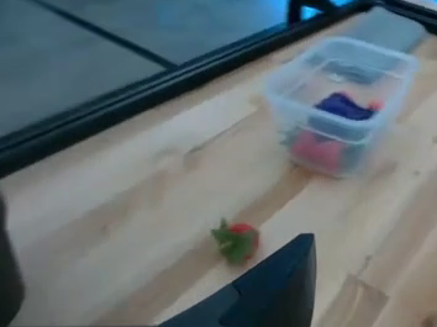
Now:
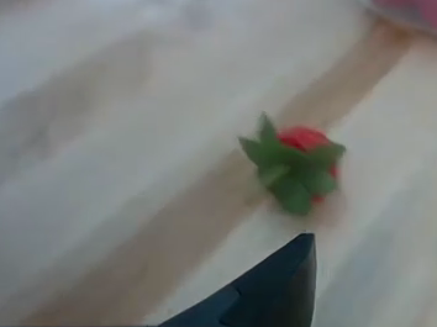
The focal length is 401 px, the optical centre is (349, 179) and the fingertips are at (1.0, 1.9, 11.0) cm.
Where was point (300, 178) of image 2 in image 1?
[239, 248]
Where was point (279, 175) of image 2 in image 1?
[229, 247]
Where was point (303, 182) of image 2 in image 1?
[240, 250]
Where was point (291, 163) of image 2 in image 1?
[235, 240]
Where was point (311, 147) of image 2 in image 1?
[245, 233]
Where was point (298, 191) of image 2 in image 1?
[238, 255]
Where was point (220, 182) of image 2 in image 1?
[198, 252]
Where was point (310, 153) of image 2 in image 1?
[245, 236]
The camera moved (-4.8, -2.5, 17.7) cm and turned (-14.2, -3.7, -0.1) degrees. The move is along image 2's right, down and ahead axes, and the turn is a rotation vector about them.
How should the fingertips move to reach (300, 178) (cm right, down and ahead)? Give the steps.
Match in image 1: (239, 248)
Lens distortion: small
Corrected for the turn = (239, 248) rotated by (14.2, 3.7, 0.1) degrees = (268, 147)
Parallax in x = 268 - 300 = -32 px
Pixels from centre = 268 - 349 = -81 px
Depth = (focal length * move right - pixels from centre * move ahead) / parallax = (401 * (-4.8) - (-81) * 17.7) / (-32) = (-1924.8 - (-1433.7)) / (-32) = -491.1 / (-32) = 15.3 cm
Right of the camera = (x - centre x) * depth / focal length = (300 - 349) * 15.3 / 401 = -1.9 cm
Down from the camera = (y - centre y) * depth / focal length = (178 - 179) * 15.3 / 401 = 0.0 cm
Offset = (right, down, depth) - fingertips = (-1.9, 0.0, 15.3) - (1.0, 1.9, 11.0) = (-2.9, -1.9, 4.3) cm
Is that point where the fingertips would close? no
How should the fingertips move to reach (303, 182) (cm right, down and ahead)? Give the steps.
Match in image 1: (240, 250)
Lens distortion: small
Corrected for the turn = (240, 250) rotated by (14.2, 3.7, 0.1) degrees = (269, 149)
Parallax in x = 269 - 303 = -34 px
Pixels from centre = 269 - 349 = -80 px
Depth = (focal length * move right - pixels from centre * move ahead) / parallax = (401 * (-4.8) - (-80) * 17.7) / (-34) = (-1924.8 - (-1416)) / (-34) = -508.8 / (-34) = 15.0 cm
Right of the camera = (x - centre x) * depth / focal length = (303 - 349) * 15.0 / 401 = -1.7 cm
Down from the camera = (y - centre y) * depth / focal length = (182 - 179) * 15.0 / 401 = 0.1 cm
Offset = (right, down, depth) - fingertips = (-1.7, 0.1, 15.0) - (1.0, 1.9, 11.0) = (-2.7, -1.8, 4.0) cm
Is that point where the fingertips would close? no
